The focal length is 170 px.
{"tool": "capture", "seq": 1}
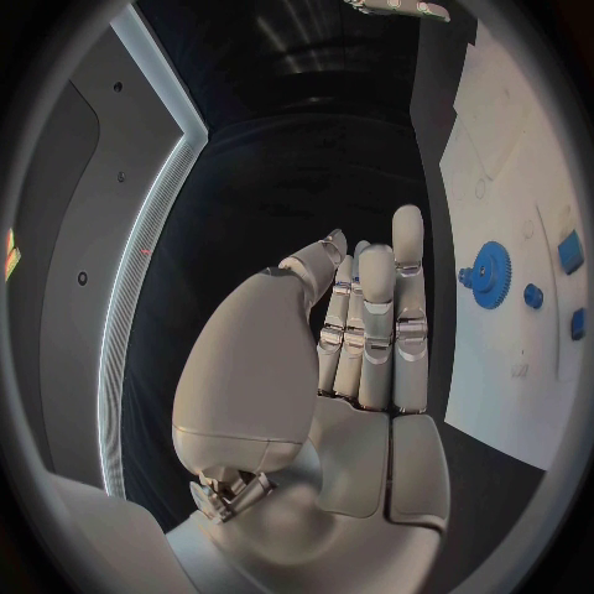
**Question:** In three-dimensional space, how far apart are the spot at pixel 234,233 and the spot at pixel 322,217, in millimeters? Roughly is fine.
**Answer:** 446 mm

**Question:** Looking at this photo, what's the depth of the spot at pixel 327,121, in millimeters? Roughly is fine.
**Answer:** 840 mm

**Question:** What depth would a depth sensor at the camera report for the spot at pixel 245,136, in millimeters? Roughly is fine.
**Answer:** 1061 mm

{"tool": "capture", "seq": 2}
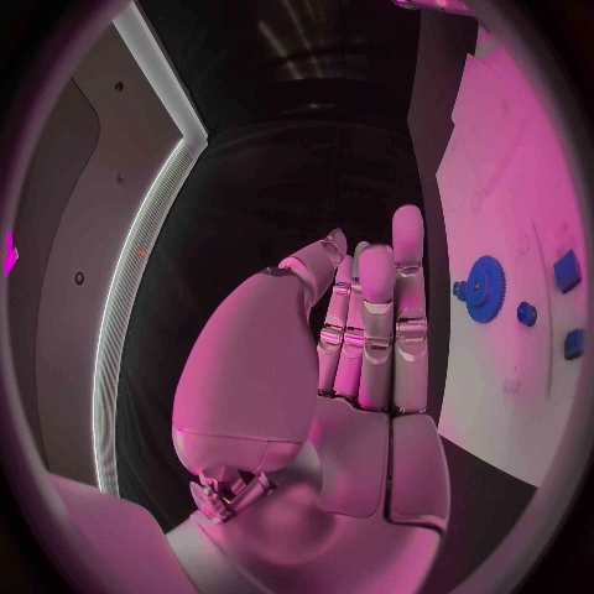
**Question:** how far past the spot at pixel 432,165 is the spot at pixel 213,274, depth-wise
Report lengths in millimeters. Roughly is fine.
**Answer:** 504 mm

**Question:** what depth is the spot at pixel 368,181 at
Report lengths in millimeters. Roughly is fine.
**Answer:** 680 mm

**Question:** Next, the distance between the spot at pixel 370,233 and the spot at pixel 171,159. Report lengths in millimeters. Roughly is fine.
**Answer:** 1733 mm

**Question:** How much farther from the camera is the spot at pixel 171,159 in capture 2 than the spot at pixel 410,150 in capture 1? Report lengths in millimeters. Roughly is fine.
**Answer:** 439 mm

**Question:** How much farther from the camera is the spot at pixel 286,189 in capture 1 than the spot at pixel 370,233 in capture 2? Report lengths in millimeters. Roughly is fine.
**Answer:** 157 mm

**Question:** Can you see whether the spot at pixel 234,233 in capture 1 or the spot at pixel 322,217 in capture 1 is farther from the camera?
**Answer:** The spot at pixel 234,233 in capture 1

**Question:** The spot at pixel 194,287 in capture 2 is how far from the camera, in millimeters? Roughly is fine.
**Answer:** 784 mm

